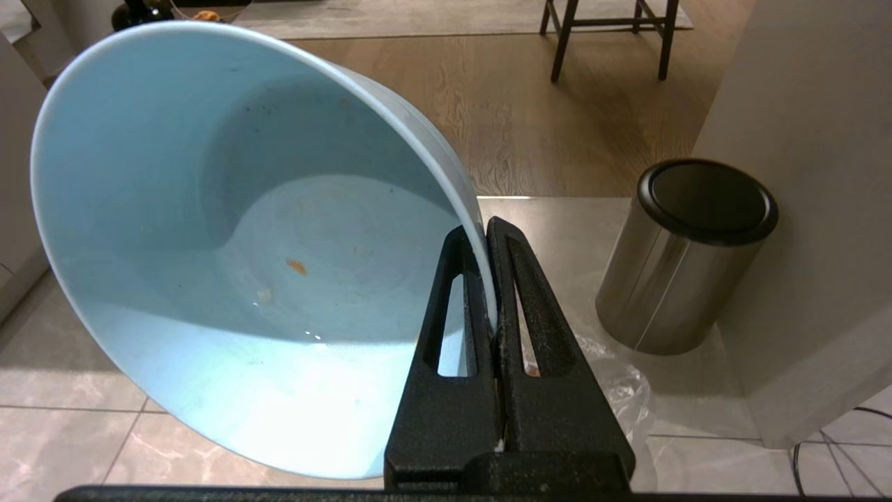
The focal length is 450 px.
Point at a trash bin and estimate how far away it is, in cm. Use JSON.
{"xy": [701, 220], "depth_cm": 67.4}
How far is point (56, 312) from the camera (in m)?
1.005
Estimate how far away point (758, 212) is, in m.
0.678
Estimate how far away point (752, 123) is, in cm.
78.2
